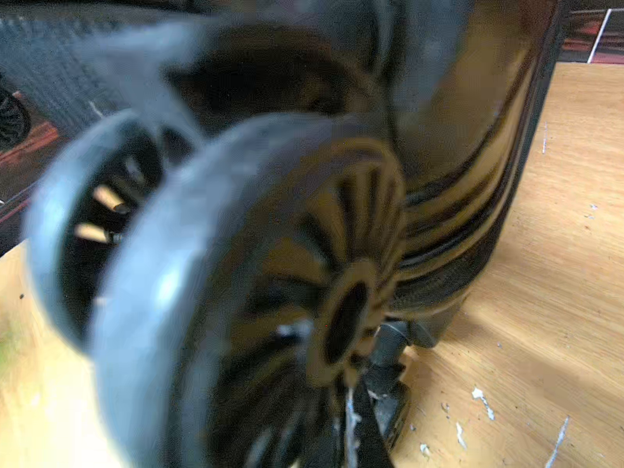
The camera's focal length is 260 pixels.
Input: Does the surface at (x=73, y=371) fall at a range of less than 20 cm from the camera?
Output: Nope
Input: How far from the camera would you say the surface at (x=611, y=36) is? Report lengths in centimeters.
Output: I'd say 28.8 cm.
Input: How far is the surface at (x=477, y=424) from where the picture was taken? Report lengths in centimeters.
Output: Estimated at 15.1 cm.
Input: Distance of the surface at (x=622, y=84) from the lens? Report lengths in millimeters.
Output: It's about 261 mm away.
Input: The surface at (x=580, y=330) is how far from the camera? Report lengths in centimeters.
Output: Roughly 15.7 cm.
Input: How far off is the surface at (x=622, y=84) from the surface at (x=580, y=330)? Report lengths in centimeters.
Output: Somewhere around 29.2 cm.
